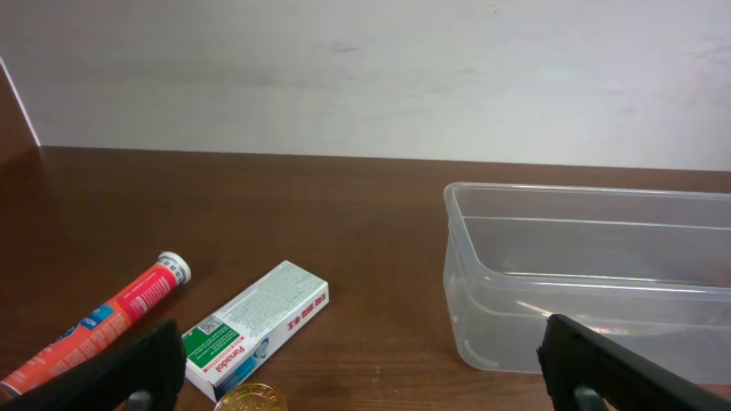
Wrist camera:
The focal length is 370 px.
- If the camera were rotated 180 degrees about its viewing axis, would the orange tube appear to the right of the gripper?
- yes
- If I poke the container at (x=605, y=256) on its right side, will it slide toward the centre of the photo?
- yes
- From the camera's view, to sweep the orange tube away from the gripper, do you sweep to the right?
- no
